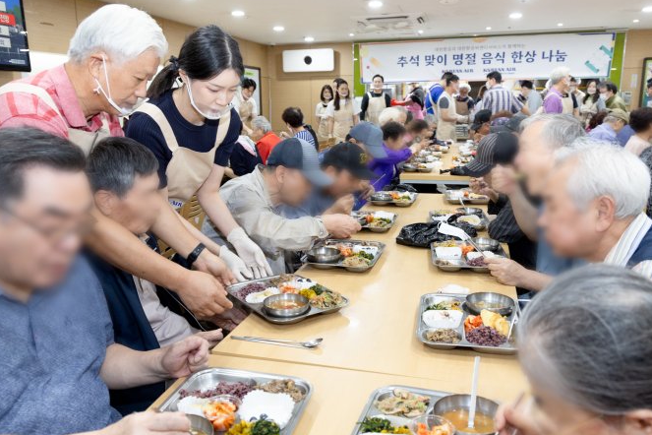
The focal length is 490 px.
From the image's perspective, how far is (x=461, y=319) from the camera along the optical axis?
2.15 metres

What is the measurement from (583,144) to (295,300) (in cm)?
136

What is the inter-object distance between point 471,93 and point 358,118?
4.19 m

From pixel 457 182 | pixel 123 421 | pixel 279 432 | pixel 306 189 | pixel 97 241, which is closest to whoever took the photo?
pixel 97 241

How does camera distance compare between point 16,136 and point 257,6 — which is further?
point 257,6

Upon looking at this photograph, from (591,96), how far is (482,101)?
4.36m

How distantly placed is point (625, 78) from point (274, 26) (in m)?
9.21

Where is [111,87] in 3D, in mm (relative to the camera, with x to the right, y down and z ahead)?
(-783, -476, 1775)

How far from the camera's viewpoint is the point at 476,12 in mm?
9615

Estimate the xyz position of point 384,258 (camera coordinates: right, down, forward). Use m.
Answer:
(0.36, 0.25, 3.08)

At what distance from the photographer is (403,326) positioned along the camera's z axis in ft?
6.98

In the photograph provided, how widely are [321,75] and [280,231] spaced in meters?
12.6

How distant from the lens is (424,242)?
3.26 m

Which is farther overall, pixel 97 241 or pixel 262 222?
pixel 262 222

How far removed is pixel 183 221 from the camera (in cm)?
248

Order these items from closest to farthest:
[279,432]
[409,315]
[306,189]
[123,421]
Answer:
[123,421]
[279,432]
[409,315]
[306,189]

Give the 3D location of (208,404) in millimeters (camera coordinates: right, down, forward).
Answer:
(-355, 568, 1495)

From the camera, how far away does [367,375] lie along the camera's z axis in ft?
5.68

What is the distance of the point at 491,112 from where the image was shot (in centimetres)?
817

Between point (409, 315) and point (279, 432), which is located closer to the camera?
point (279, 432)

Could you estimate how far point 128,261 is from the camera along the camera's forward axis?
1.63m

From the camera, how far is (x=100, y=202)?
2.87 ft

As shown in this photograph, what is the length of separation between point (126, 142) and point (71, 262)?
4.30 ft
